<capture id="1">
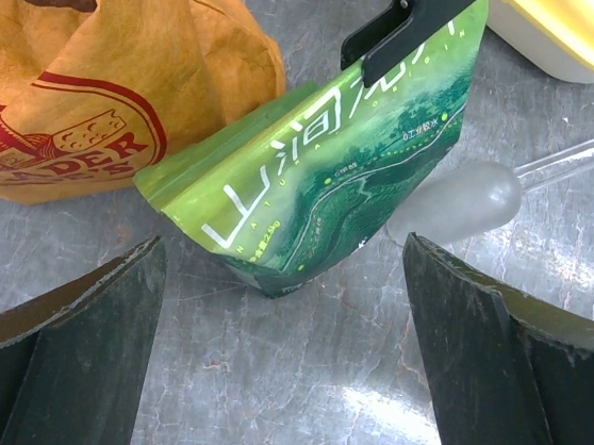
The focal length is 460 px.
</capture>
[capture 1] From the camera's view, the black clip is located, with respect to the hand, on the right.
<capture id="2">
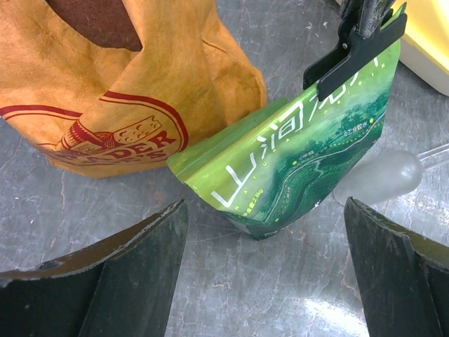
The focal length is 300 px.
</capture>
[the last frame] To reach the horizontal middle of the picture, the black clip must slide left.
